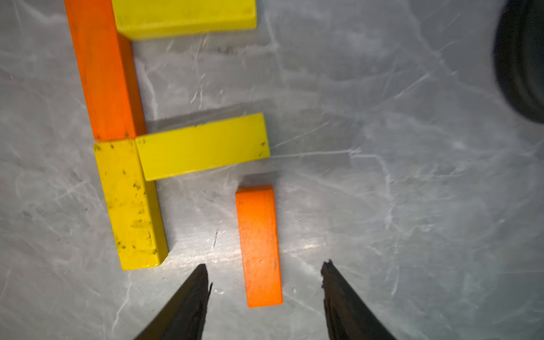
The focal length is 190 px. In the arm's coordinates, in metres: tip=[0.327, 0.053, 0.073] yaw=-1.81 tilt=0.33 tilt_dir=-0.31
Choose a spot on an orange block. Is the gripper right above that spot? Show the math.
Orange block: pixel (258, 244)
Where the gripper would land: (266, 229)
Gap right in the picture ≈ -0.006 m
Gap up in the picture ≈ -0.011 m
Picture right, in the arm's axes = (cos(yaw), sin(yaw)) = (cos(-1.81), sin(-1.81)) = (-0.237, -0.972)
Picture up, in the arm's axes = (-sin(yaw), cos(yaw)) = (0.972, -0.237)
Move = gap right × picture right + gap up × picture up = -0.006 × (-0.237, -0.972) + (-0.011) × (0.972, -0.237) = (-0.009, 0.008) m
Target = tip + move = (0.327, 0.053) + (-0.009, 0.008) = (0.318, 0.061) m
Distance to move = √((-0.009)² + 0.008²) = 0.012 m
Lined up (within 0.02 m)? 0.012 < 0.02, so yes
